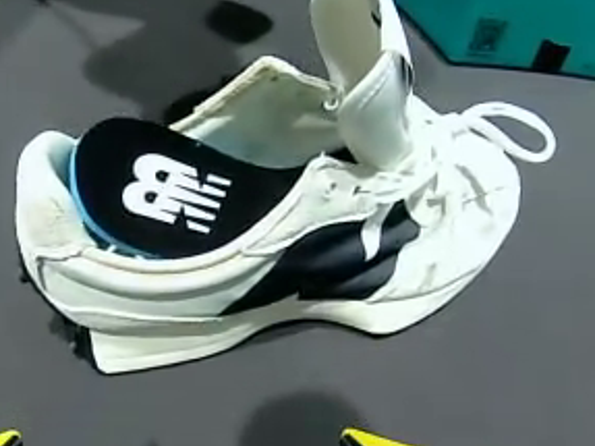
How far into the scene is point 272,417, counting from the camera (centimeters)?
Point 272,417 has a depth from the camera of 21.0 centimeters.

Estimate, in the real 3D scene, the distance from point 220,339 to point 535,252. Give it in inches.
Going straight from point 220,339 to point 535,252 covers 9.5 inches.

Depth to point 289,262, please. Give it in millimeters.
In this image, the depth of point 289,262 is roughly 170 millimeters.

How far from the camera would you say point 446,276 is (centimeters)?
The range from the camera to point 446,276 is 23.0 centimeters.

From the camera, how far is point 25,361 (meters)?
The depth of point 25,361 is 0.203 meters.

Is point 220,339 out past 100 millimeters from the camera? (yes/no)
yes

